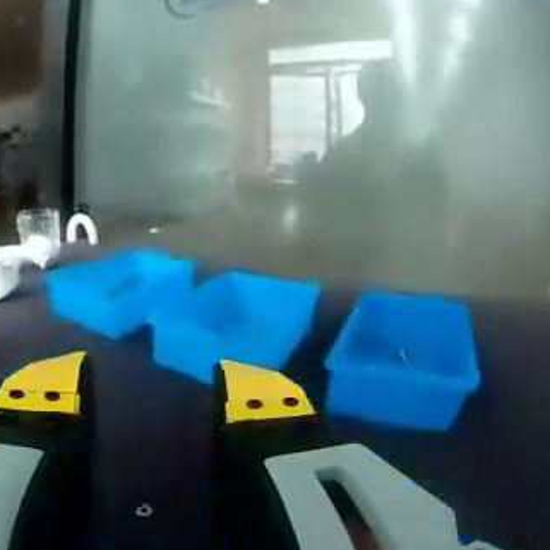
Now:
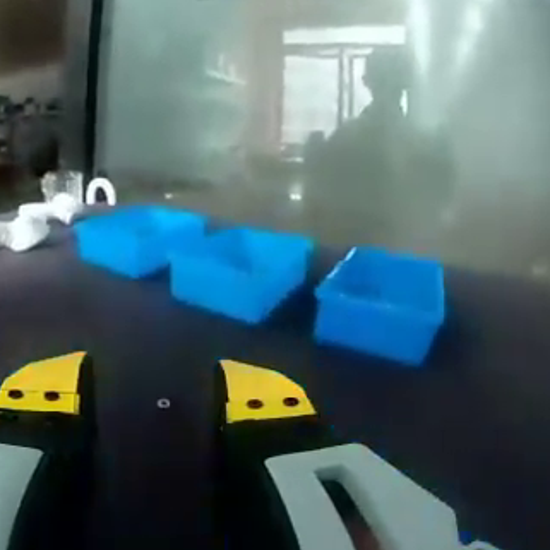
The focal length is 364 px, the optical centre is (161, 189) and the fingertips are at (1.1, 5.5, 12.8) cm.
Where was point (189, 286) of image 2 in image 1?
[173, 352]
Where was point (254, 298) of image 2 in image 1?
[252, 355]
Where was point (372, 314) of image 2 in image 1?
[393, 384]
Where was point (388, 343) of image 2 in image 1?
[412, 414]
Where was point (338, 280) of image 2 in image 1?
[349, 343]
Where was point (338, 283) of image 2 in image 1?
[350, 347]
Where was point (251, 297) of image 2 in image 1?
[248, 353]
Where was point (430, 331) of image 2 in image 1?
[461, 397]
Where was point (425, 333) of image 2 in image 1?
[455, 399]
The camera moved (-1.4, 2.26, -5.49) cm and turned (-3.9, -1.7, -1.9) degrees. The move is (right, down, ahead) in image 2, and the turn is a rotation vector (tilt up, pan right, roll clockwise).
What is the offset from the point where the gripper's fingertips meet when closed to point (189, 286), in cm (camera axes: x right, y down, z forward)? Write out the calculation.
Same point in image 1: (173, 352)
Lens distortion: too large to triangulate
Depth by eye ≈ 36.8 cm
Right of the camera ≈ 2.9 cm
Down from the camera ≈ 10.1 cm
From the fingertips = (right, down, depth) - fingertips = (2.9, 10.1, 36.8) - (1.1, 5.5, 12.8) = (1.8, 4.6, 24.0) cm
Between the fingers? no
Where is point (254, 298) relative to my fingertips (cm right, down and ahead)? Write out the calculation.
Same point in image 1: (252, 355)
Lens distortion: too large to triangulate
Depth by eye ≈ 32.1 cm
Right of the camera ≈ 8.6 cm
Down from the camera ≈ 10.2 cm
From the fingertips = (right, down, depth) - fingertips = (8.6, 10.2, 32.1) - (1.1, 5.5, 12.8) = (7.5, 4.7, 19.3) cm
Between the fingers? no
